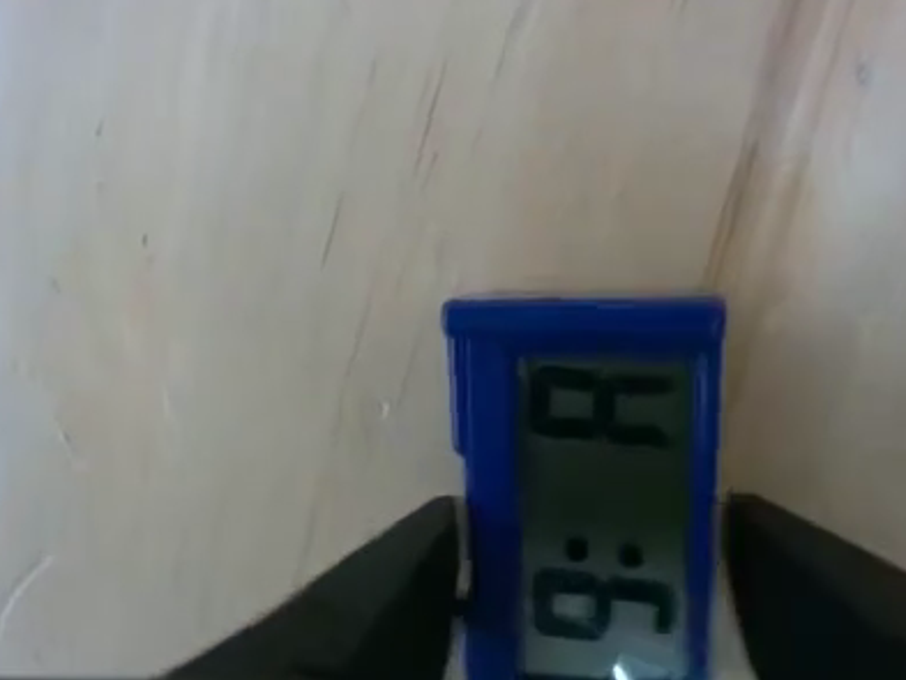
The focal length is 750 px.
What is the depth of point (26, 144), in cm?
10.4
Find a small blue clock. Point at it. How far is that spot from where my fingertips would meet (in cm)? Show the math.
Where the fingertips would meet: pixel (599, 523), depth: about 11.0 cm
Small blue clock: pixel (589, 524), depth: about 9.3 cm
Forward = object depth - fingertip depth = 9.3 - 11.0 = -1.7 cm
Right of the fingertips: about -0.3 cm
Down from the fingertips: about -0.3 cm
Total distance = sqrt(forward^2 + right^2 + down^2) = sqrt((-1.7)^2 + (-0.3)^2 + (-0.3)^2) = 1.8 cm
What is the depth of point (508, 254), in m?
0.099
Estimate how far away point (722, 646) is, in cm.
10.8
